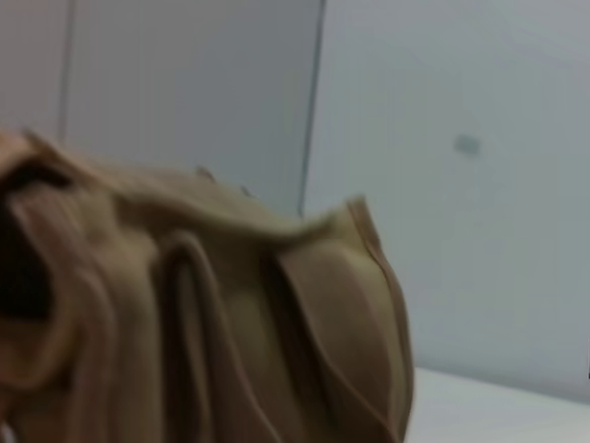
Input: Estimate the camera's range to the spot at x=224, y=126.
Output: 82.9 cm
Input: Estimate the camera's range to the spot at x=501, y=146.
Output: 88.6 cm
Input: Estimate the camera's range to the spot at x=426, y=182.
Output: 92.6 cm
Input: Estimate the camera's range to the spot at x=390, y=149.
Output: 94.2 cm
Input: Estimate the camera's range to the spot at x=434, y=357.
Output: 93.2 cm
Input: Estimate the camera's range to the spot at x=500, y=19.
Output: 87.9 cm
